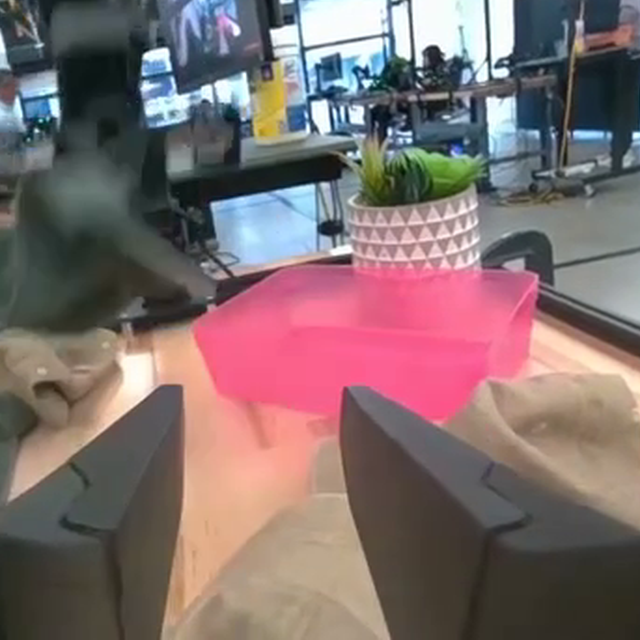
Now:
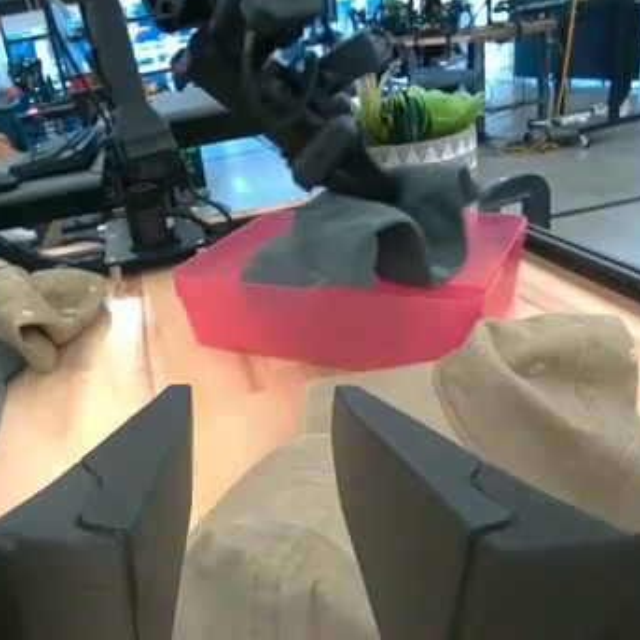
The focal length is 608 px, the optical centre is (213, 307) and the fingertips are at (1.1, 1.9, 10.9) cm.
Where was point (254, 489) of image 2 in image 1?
[264, 548]
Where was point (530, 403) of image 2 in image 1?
[532, 464]
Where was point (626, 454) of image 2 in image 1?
[628, 515]
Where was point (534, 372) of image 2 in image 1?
[537, 431]
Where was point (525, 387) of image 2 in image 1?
[526, 447]
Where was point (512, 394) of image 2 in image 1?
[514, 454]
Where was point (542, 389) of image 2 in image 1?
[544, 449]
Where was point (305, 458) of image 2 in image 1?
[314, 518]
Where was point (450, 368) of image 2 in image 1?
[453, 428]
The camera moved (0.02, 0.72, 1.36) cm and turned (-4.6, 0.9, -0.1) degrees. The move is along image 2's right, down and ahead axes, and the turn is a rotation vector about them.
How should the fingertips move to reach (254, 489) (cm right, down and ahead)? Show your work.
Match in image 1: (264, 548)
Lens distortion: small
With the camera's turn undone = (264, 548) rotated by (4.6, -0.9, 0.1) degrees = (253, 493)
Parallax in y = 493 − 489 = 4 px, too small to triangulate
Estimated depth ≈ 29.5 cm
Right of the camera = (x − centre x) × depth ÷ focal length = (254 − 213) × 29.5 ÷ 608 = 2.0 cm
Down from the camera = (y − centre y) × depth ÷ focal length = (489 − 307) × 29.5 ÷ 608 = 8.8 cm
Offset = (right, down, depth) − fingertips = (2.0, 8.8, 29.5) − (1.1, 1.9, 10.9) = (0.9, 6.9, 18.6) cm
If I closed now, would that point be between the fingertips? no
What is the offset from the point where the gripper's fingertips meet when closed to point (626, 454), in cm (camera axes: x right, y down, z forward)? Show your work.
Match in image 1: (628, 515)
Lens distortion: small, but the parallax is too slight for a reliable depth
Estimated depth ≈ 24.5 cm
Right of the camera ≈ 16.9 cm
Down from the camera ≈ 6.0 cm
Offset = (right, down, depth) − fingertips = (16.9, 6.0, 24.5) − (1.1, 1.9, 10.9) = (15.8, 4.1, 13.6) cm
If I closed now, would that point be between the fingertips? no
